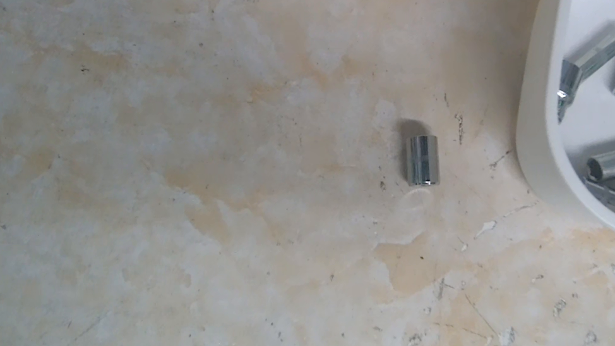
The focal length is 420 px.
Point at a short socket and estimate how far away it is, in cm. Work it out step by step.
Position in the image: (420, 160)
Opposite edges: (420, 133), (423, 185)
Size in the image = √((423 - 420)² + (185 - 133)²) = 52 px
Physical size ≈ 2.7 cm
Distance = focal length × physical size / size in the image = 420 × 2.7 / 52 = 21.8 cm
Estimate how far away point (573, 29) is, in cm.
25.8
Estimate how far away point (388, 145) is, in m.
0.244
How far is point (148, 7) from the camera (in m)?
0.252
